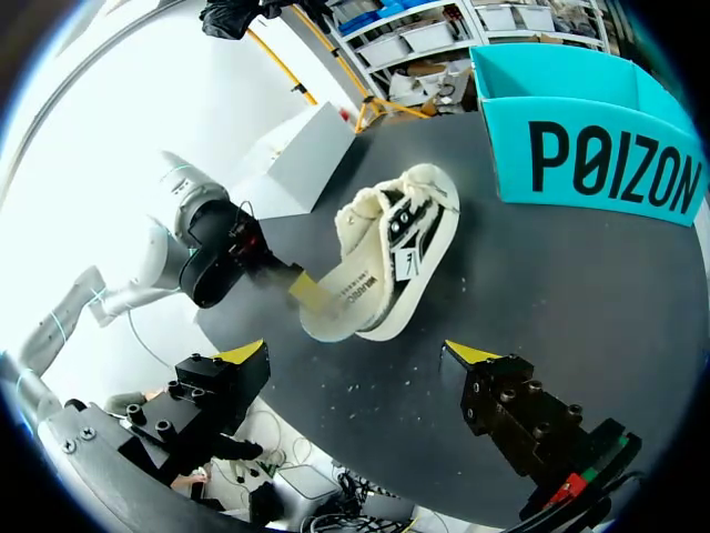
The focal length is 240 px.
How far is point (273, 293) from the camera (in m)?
0.448
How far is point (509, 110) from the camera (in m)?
0.155
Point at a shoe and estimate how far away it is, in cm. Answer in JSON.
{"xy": [397, 224], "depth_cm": 23.7}
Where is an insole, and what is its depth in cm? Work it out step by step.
Position in the image: (353, 283)
Endpoints: (334, 269), (378, 309)
Apparent size = sqrt((378 - 334)**2 + (309 - 269)**2) = 59 px
Physical size ~ 6.3 cm
Depth = focal length * physical size / apparent size = 240 * 6.3 / 59 = 25.6 cm
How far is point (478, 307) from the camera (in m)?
0.233
